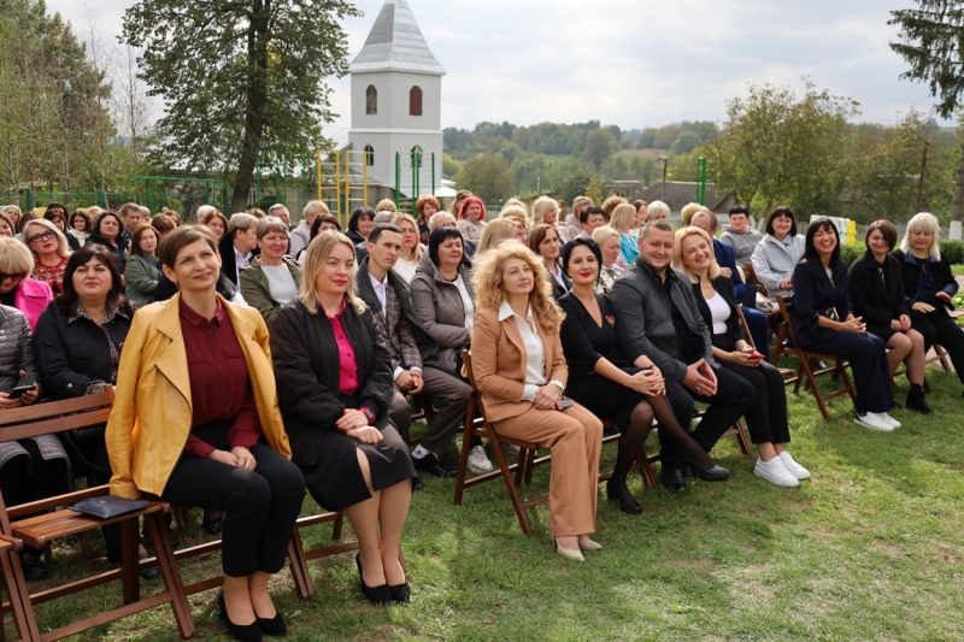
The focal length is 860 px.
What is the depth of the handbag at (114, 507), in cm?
344.7
